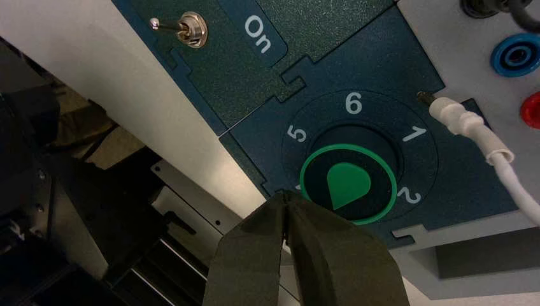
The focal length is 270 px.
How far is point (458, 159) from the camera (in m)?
0.112
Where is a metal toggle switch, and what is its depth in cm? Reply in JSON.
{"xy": [190, 30], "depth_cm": 12.8}
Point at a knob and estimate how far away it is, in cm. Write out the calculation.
Pixel: (348, 185)
Edges: (311, 150), (396, 192)
Size in pixels = √((396 - 311)² + (192 - 150)²) = 95 px
True size ≈ 3.8 cm
Distance from the camera = focal length · true size / size in pixels = 270 · 3.8 / 95 = 10.8 cm
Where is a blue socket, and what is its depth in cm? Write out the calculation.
Pixel: (515, 55)
Edges: (514, 34), (514, 77)
Size in pixels = 77 - 34 = 43 px
True size ≈ 1.4 cm
Distance from the camera = focal length · true size / size in pixels = 270 · 1.4 / 43 = 8.8 cm
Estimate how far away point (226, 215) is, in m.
0.493
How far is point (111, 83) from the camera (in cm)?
30.5
